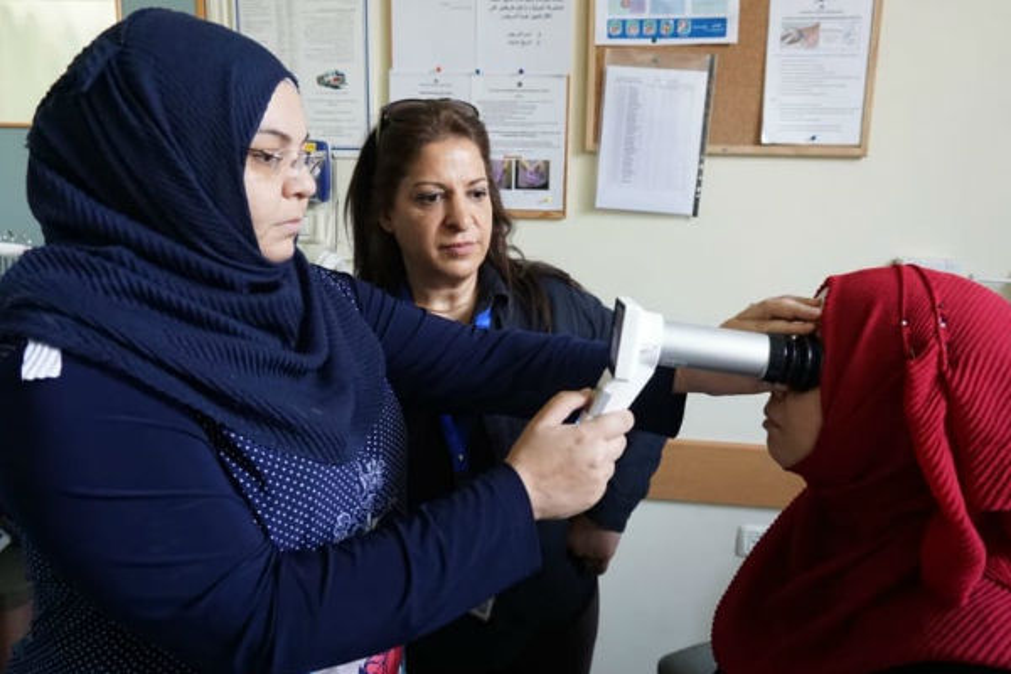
true width of the white paper sheet at (651, 139): 0.2 meters
physically larger of the eyeglasses at (418, 106), the white paper sheet at (651, 139): the white paper sheet
farther of the eyeglasses at (418, 106) and the fundus camera at (696, 353): the eyeglasses
